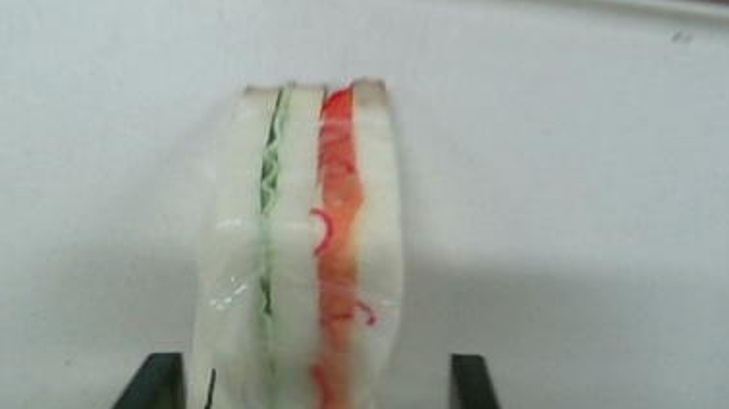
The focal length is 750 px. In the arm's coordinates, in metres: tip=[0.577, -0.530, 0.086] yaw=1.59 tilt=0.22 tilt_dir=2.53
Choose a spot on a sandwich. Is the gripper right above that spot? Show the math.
Sandwich: pixel (313, 292)
Spot straight below the gripper: (320, 386)
Error right in the picture ≈ -0.001 m
Error up in the picture ≈ 0.018 m
Picture right, in the arm's axes = (cos(yaw), sin(yaw)) = (cos(1.59), sin(1.59)) = (-0.019, 1.000)
Picture up, in the arm's axes = (-sin(yaw), cos(yaw)) = (-1.000, -0.019)
Move = error right · picture right + error up · picture up = -0.001 · (-0.019, 1.000) + 0.018 · (-1.000, -0.019) = (-0.018, -0.001) m
Goal = tip + move = (0.577, -0.530) + (-0.018, -0.001) = (0.559, -0.531) m
Length of the move = √((-0.018)² + (-0.001)²) = 0.018 m
Lined up (within 0.02 m)? 0.018 < 0.02, so yes
